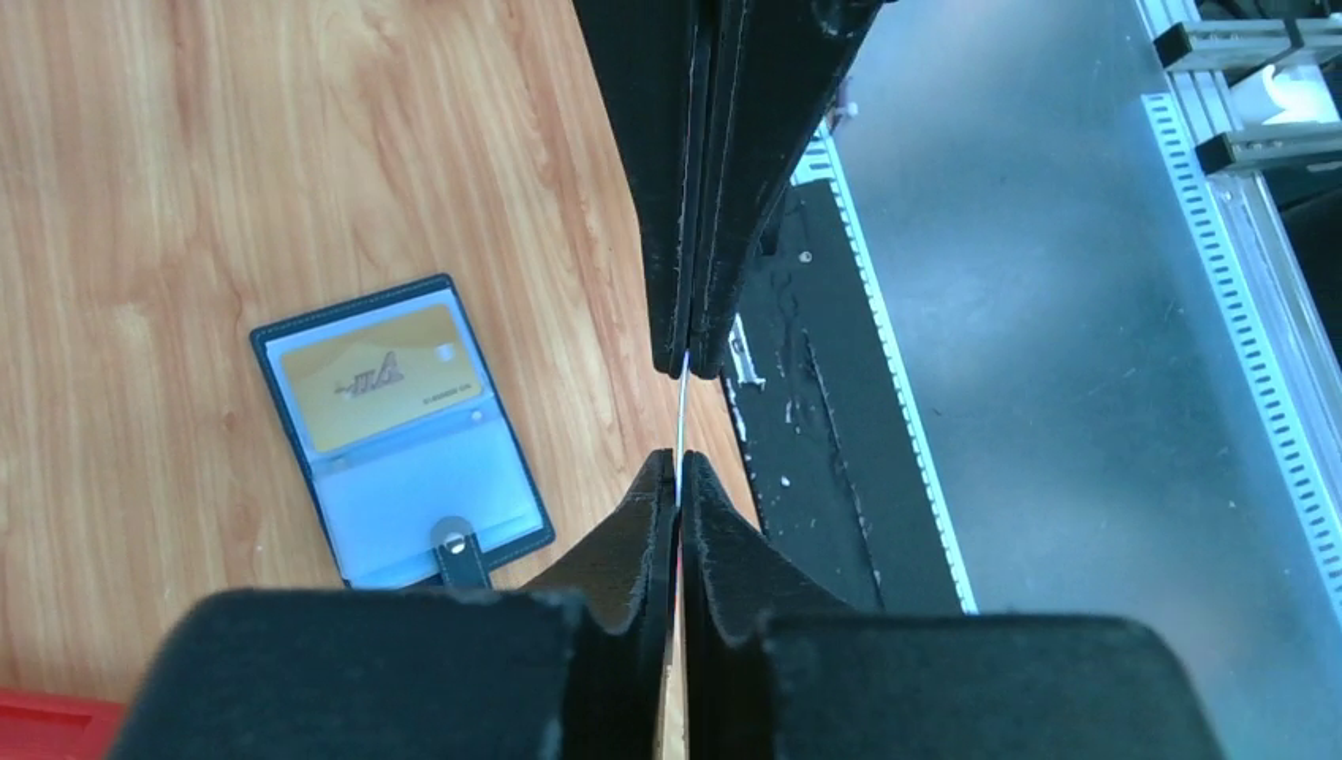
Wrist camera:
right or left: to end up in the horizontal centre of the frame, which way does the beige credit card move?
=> Right.
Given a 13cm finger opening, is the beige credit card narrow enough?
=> Yes.
